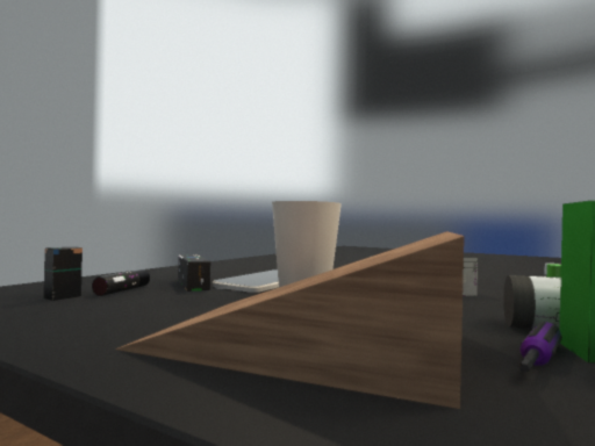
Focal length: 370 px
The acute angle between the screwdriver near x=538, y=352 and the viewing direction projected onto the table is 41°.
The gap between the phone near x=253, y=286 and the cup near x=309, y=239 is 1.5 inches.
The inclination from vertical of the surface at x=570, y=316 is 0°.
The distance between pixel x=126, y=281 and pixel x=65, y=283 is 2.3 inches.
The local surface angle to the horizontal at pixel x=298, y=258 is 84°.
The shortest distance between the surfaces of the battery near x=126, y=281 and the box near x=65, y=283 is 0.4 inches.
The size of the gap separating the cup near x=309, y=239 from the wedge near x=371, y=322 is 0.7 inches.
